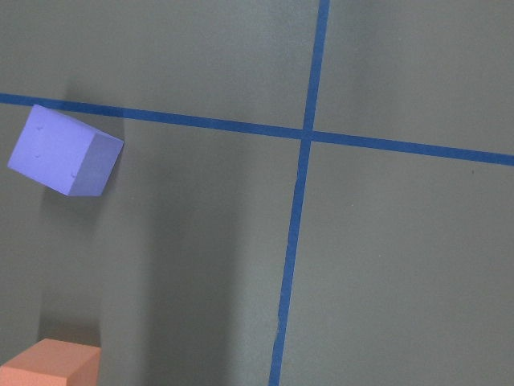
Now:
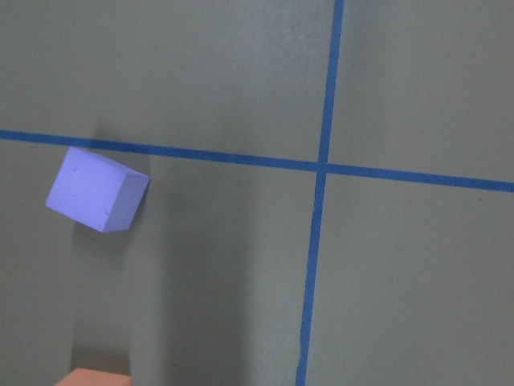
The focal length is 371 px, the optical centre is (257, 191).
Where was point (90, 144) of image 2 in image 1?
[60, 105]
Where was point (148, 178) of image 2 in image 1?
[121, 142]
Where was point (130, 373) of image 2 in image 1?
[100, 345]
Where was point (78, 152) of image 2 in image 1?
[43, 111]
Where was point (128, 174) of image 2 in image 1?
[96, 135]
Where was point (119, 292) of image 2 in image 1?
[90, 262]
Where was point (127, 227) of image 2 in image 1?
[99, 194]
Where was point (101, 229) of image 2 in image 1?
[67, 192]
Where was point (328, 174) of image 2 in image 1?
[313, 142]
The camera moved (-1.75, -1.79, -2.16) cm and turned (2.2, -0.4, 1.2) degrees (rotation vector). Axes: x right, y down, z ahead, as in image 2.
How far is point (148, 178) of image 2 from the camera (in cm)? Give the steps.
In image 1: (121, 142)
Lens distortion: small
Corrected for the turn = (121, 142) rotated by (-2.2, 0.4, -1.2) degrees = (124, 159)
Parallax in x = 124 - 148 = -24 px
Pixels from centre = 124 - 257 = -133 px
Depth = (focal length × move right - pixels from centre × move ahead) / parallax = (371 × (-1.75) - (-133) × (-2.16)) / (-24) = (-649.25 - 287.28) / (-24) = -936.53 / (-24) = 39.0 cm
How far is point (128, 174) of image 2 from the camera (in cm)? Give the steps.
In image 1: (96, 135)
Lens distortion: small
Corrected for the turn = (96, 135) rotated by (-2.2, 0.4, -1.2) degrees = (99, 153)
Parallax in x = 99 - 128 = -29 px
Pixels from centre = 99 - 257 = -158 px
Depth = (focal length × move right - pixels from centre × move ahead) / parallax = (371 × (-1.75) - (-158) × (-2.16)) / (-29) = (-649.25 - 341.28) / (-29) = -990.53 / (-29) = 34.2 cm
